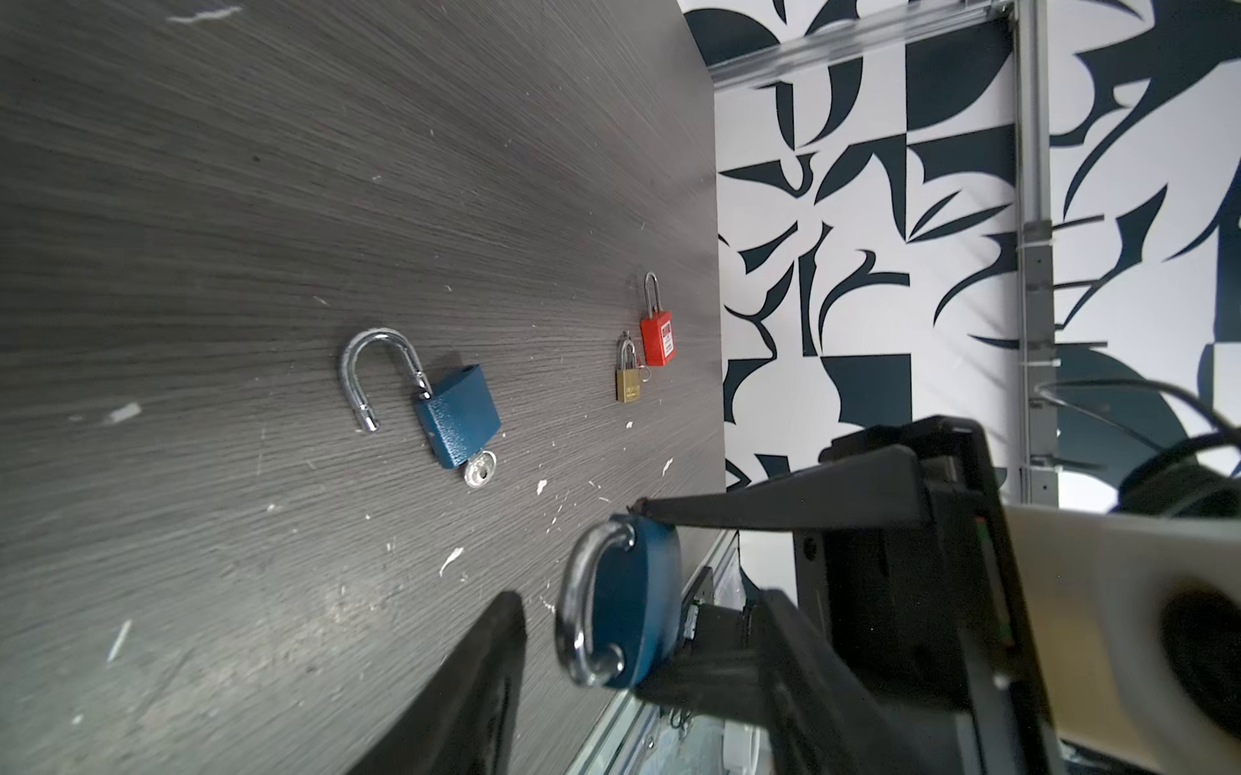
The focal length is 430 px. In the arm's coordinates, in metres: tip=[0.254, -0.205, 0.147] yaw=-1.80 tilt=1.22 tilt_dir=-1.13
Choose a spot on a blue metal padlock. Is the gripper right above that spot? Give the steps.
Blue metal padlock: at (642, 603)
Going straight down, the gripper lands at: (273, 557)
Gap right in the picture ≈ 0.012 m
Gap up in the picture ≈ 0.000 m
Picture right, in the arm's axes = (cos(yaw), sin(yaw)) = (cos(-1.80), sin(-1.80)) = (-0.227, -0.974)
Picture up, in the arm's axes = (-sin(yaw), cos(yaw)) = (0.974, -0.227)
Move = gap right * picture right + gap up * picture up = 0.012 * (-0.227, -0.974) + 0.000 * (0.974, -0.227) = (-0.003, -0.012) m
New position = tip + move = (0.254, -0.205) + (-0.003, -0.012) = (0.251, -0.217) m
Distance to move = sqrt((-0.003)^2 + (-0.012)^2) = 0.012 m
Lined up (within 0.02 m)? 0.012 < 0.02, so yes
